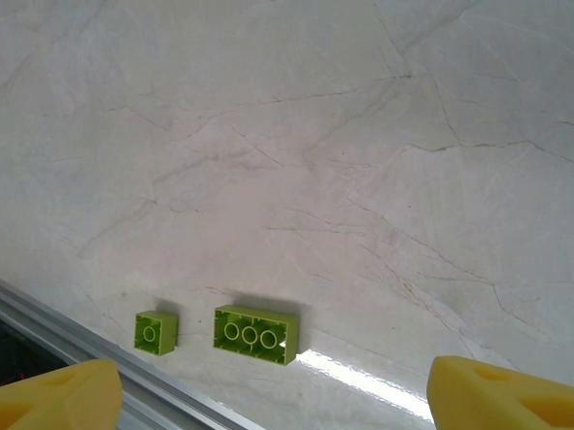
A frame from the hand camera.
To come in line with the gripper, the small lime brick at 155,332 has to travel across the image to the right.
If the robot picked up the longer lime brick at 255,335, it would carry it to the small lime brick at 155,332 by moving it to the left in the frame.
